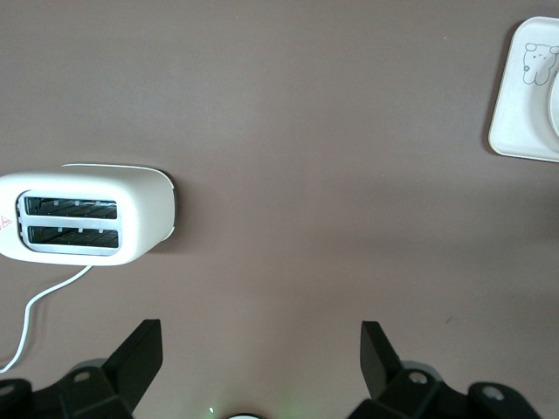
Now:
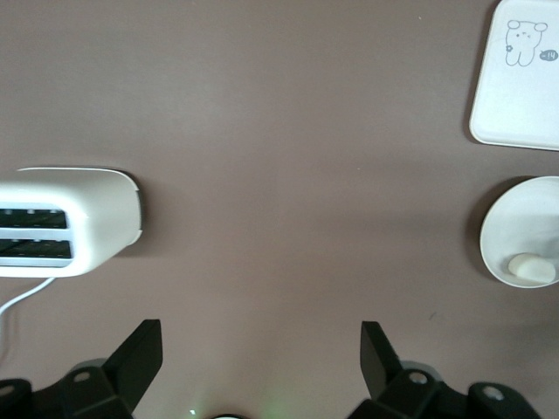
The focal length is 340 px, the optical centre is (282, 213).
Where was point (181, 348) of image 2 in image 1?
[204, 345]
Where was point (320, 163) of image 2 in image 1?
[347, 169]
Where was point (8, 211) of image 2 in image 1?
[56, 202]
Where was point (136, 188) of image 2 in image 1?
[172, 186]
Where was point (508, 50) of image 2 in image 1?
[526, 70]
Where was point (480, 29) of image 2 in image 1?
[500, 50]
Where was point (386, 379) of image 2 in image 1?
on the gripper
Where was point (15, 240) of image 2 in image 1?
[61, 229]
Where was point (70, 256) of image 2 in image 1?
[117, 245]
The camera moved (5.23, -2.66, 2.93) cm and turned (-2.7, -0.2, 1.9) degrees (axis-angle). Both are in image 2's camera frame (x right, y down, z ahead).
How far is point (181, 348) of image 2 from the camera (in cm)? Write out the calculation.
Match in image 1: (204, 345)
Lens distortion: small
With the camera's turn undone = (204, 345) rotated by (2.7, 0.2, -1.9) degrees = (211, 329)
Disparity in x = 211 − 181 = 30 px
Pixels from centre = 211 − 282 = -71 px
Depth = (focal length × move right − pixels from centre × move ahead) ÷ disparity = (340 × 5.23 − (-71) × 2.93) ÷ 30 = (1778.2 − (-208.03)) ÷ 30 = 1986.23 ÷ 30 = 66.2 cm
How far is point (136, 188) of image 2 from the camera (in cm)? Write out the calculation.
Match in image 1: (172, 186)
Lens distortion: small
With the camera's turn undone = (172, 186) rotated by (2.7, 0.2, -1.9) degrees = (172, 174)
Disparity in x = 172 − 136 = 36 px
Pixels from centre = 172 − 282 = -110 px
Depth = (focal length × move right − pixels from centre × move ahead) ÷ disparity = (340 × 5.23 − (-110) × 2.93) ÷ 36 = (1778.2 − (-322.3)) ÷ 36 = 2100.5 ÷ 36 = 58.3 cm
